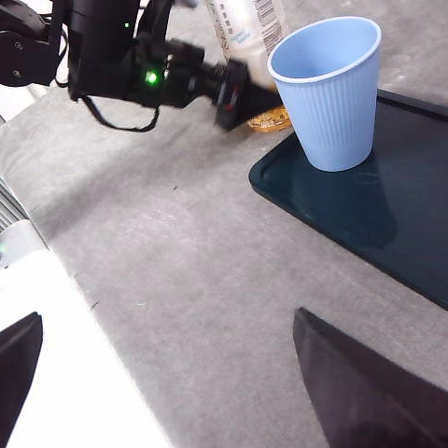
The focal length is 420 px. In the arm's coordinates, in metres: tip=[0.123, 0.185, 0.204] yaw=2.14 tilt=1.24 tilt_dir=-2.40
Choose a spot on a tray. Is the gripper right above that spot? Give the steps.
Tray: at (385, 215)
Going straight down, the gripper lands: below the picture
Gap right in the picture ≈ 0.102 m
Gap up in the picture ≈ 0.174 m
Picture right, in the arm's axes = (cos(yaw), sin(yaw)) = (cos(2.14), sin(2.14)) = (-0.539, 0.842)
Picture up, in the arm's axes = (-sin(yaw), cos(yaw)) = (-0.842, -0.539)
Move = gap right × picture right + gap up × picture up = 0.102 × (-0.539, 0.842) + 0.174 × (-0.842, -0.539) = (-0.201, -0.008) m
Target = tip + move = (0.123, 0.185) + (-0.201, -0.008) = (-0.078, 0.177) m
Distance to move = √((-0.201)² + (-0.008)²) = 0.201 m
Lined up (within 0.02 m)? 0.201 ≥ 0.02, so no
